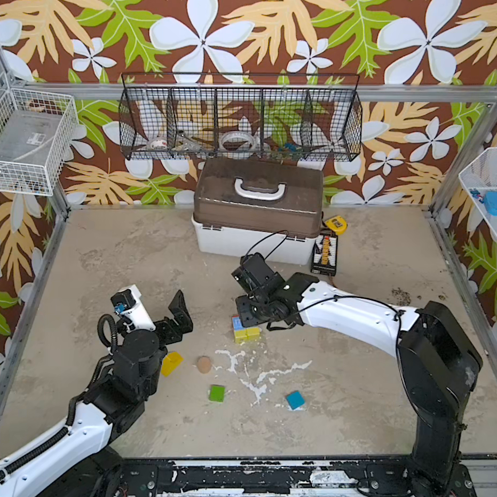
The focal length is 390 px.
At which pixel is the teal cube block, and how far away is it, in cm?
(296, 400), 85.9 cm
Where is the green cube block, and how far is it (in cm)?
(217, 392), 86.8 cm
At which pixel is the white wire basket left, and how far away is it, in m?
(22, 141), 0.873 m
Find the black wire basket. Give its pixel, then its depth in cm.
(217, 117), 98.5 cm
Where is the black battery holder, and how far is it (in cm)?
(325, 251), 110.3 cm
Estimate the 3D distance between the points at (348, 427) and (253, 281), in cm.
39.5
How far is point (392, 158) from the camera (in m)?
1.130
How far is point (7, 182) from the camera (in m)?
0.806
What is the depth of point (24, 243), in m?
1.053
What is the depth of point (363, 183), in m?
1.208
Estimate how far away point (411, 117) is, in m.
1.028
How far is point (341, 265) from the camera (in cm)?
109.5
